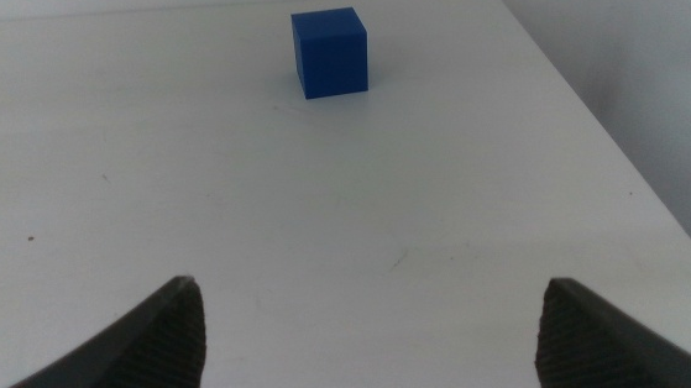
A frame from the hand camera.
Measured across, the blue cube comes to 2.2 inches.
